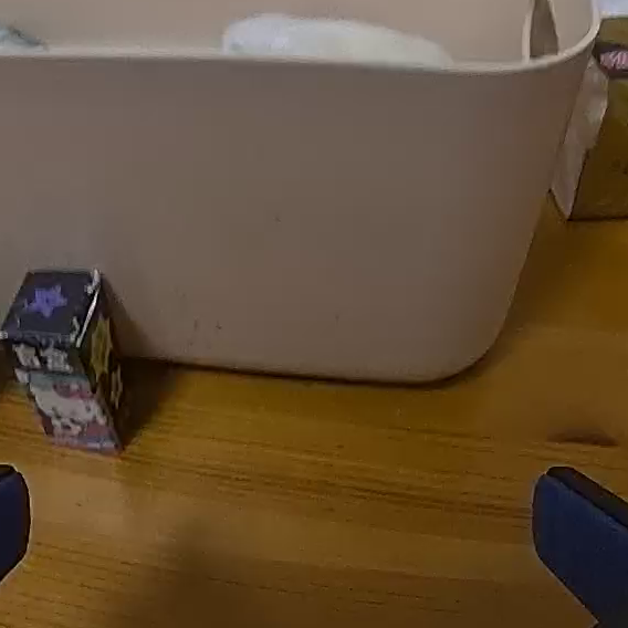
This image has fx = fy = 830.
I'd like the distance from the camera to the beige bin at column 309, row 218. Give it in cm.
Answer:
19 centimeters
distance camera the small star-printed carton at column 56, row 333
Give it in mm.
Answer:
202 millimeters
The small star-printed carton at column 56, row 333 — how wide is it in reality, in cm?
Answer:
3 centimeters
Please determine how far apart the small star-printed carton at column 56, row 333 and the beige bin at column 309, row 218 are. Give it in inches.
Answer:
3 inches
